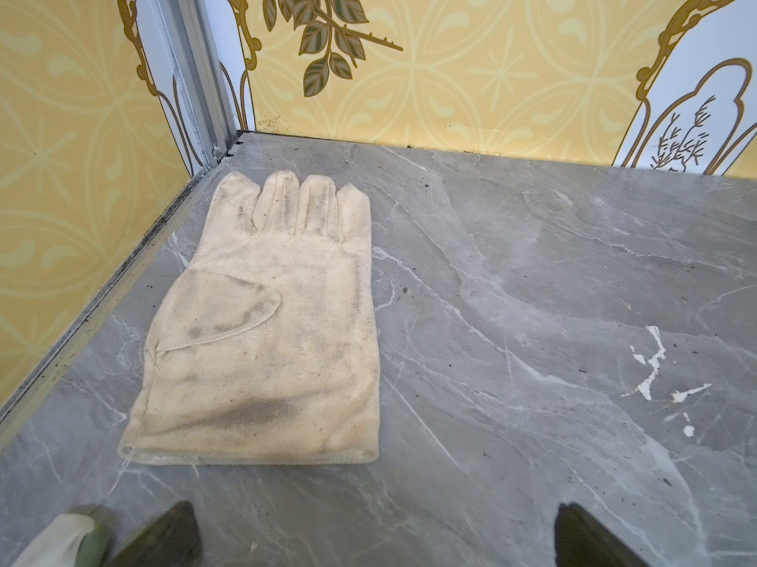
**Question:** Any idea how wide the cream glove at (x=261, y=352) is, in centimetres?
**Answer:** about 14.0 centimetres

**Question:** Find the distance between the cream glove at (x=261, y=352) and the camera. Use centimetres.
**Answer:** about 22.2 centimetres

